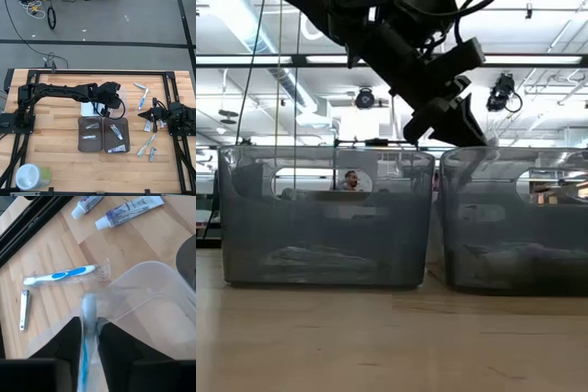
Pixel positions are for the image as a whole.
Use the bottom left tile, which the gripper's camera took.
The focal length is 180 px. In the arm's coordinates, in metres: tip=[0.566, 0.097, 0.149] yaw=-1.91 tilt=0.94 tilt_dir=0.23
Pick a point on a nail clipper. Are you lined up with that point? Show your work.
Nail clipper: pixel (23, 309)
Spot straight below the gripper: (152, 348)
Gap right in the image ≈ -0.232 m
Gap up in the image ≈ 0.091 m
Image right, in the arm's axes = (cos(yaw), sin(yaw)) = (cos(-1.91), sin(-1.91)) = (-0.333, -0.943)
Image up, in the arm's axes = (-sin(yaw), cos(yaw)) = (0.943, -0.333)
Move = gap right × image right + gap up × image up = -0.232 × (-0.333, -0.943) + 0.091 × (0.943, -0.333) = (0.163, 0.188) m
Goal = tip + move = (0.566, 0.097) + (0.163, 0.188) = (0.729, 0.285) m
Length of the move = √(0.163² + 0.188²) = 0.249 m
Lined up (within 0.02 m)? 0.249 ≥ 0.02, so no
